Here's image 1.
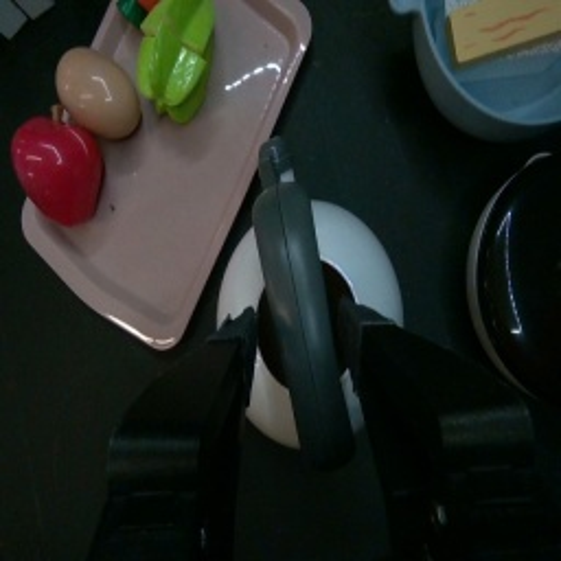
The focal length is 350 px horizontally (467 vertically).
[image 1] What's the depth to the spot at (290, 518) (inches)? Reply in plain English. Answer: The distance between the lens and the spot at (290, 518) is 9.8 inches.
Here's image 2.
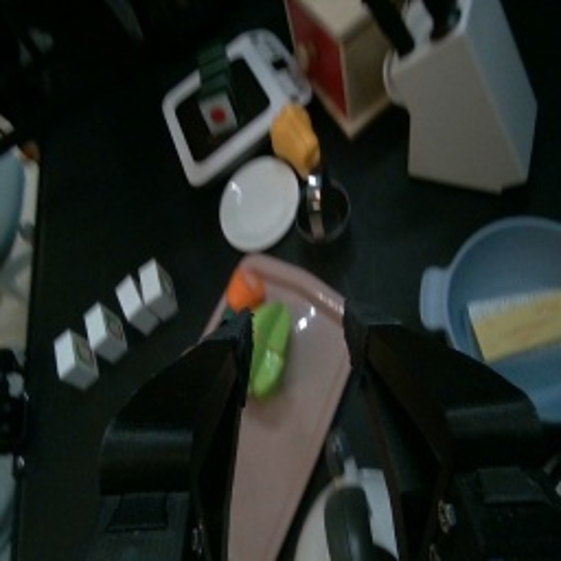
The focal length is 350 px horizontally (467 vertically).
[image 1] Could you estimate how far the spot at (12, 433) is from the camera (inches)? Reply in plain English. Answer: The spot at (12, 433) sits 11.0 inches from the camera.
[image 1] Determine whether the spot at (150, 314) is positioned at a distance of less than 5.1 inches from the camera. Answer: no
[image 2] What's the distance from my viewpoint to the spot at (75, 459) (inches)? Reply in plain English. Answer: The spot at (75, 459) appears at a camera distance of 15.5 inches.
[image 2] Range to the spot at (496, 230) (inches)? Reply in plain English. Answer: The scene depth at the spot at (496, 230) is 12.3 inches.
